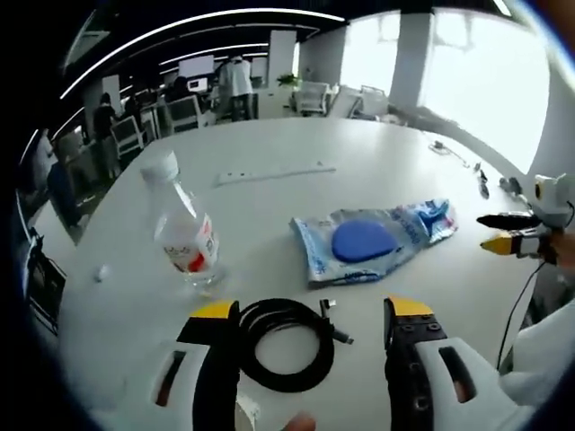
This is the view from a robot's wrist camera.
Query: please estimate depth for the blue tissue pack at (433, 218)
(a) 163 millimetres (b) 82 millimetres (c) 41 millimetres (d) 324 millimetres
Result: d
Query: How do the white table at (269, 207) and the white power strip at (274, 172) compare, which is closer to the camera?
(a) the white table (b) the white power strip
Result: a
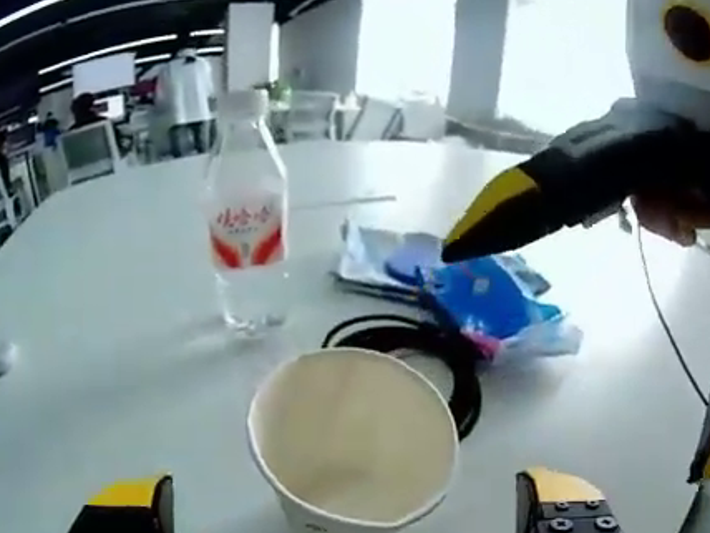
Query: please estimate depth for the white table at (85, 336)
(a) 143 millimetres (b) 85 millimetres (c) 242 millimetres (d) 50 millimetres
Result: c
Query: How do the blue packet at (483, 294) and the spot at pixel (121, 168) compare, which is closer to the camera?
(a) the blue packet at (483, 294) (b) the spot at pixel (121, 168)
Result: a
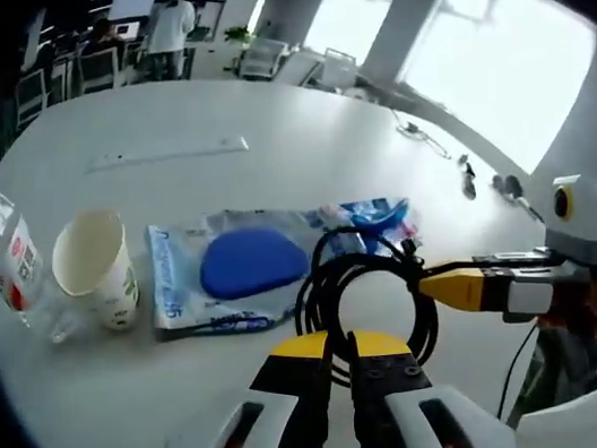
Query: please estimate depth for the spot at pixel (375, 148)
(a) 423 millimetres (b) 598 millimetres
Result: b
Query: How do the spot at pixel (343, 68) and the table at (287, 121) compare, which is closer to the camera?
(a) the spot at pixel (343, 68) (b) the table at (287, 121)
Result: b
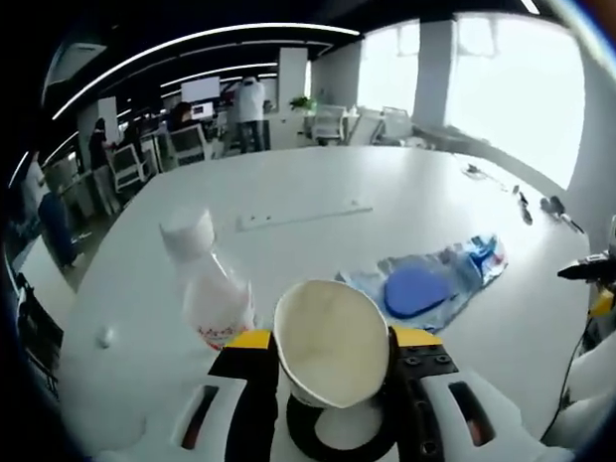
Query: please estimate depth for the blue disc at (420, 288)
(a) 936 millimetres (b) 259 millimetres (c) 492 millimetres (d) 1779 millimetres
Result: b
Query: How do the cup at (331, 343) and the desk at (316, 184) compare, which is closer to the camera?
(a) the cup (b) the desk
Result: a
